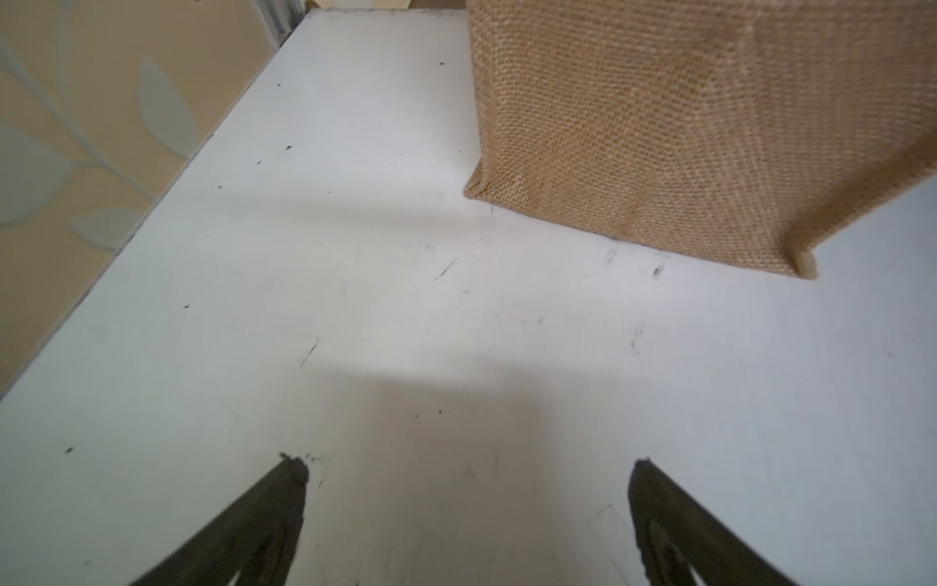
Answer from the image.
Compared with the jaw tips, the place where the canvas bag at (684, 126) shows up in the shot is higher.
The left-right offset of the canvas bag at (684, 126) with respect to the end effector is 78 mm to the right.
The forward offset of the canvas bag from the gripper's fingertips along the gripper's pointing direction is 67 mm.
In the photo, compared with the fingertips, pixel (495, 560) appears lower.
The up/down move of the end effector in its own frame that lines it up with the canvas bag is 85 mm up.
